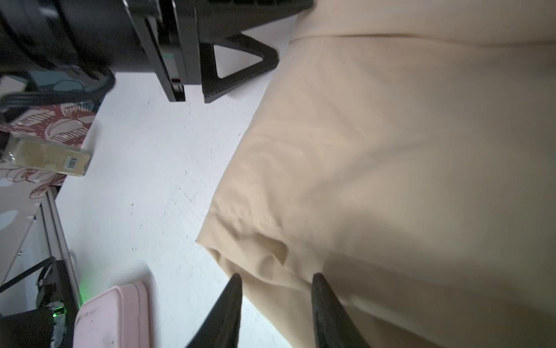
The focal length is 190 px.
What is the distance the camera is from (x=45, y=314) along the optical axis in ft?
0.846

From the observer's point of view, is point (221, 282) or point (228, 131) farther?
point (228, 131)

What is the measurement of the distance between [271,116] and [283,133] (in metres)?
0.017

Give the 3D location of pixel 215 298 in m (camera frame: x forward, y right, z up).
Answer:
(0.168, -0.053, -0.103)

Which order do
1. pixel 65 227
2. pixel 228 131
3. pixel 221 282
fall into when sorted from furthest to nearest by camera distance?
pixel 65 227 > pixel 228 131 > pixel 221 282

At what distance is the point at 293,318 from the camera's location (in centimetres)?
11.6

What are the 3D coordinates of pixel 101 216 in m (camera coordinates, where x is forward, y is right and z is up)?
(0.297, -0.268, -0.065)

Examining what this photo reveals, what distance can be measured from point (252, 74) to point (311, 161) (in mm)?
108

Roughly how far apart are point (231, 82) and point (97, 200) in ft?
1.018

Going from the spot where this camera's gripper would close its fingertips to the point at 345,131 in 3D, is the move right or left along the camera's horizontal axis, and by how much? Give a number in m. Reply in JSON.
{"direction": "right", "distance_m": 0.039}

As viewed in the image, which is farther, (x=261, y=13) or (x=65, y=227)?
(x=65, y=227)

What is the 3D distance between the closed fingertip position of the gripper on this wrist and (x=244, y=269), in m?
0.046

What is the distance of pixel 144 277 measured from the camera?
0.219m

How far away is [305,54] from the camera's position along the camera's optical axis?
12.9 cm

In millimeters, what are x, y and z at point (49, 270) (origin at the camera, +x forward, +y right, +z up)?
(315, -368, -150)

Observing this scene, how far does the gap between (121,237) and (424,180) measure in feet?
1.083

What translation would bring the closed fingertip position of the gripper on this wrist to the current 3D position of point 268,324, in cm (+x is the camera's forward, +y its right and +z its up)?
(4.8, -0.5, -5.4)

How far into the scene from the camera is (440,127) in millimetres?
90

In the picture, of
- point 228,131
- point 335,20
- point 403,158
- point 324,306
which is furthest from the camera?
point 228,131

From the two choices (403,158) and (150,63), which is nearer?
(403,158)

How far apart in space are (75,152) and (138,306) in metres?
0.303

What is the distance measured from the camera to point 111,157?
1.065 ft

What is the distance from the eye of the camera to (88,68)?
11.1cm

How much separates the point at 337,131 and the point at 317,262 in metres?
0.070

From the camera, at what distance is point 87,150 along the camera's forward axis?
0.378m

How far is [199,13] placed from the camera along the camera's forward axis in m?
0.091

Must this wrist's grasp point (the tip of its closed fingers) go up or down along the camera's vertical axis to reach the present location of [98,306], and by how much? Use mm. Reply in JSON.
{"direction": "down", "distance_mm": 79}
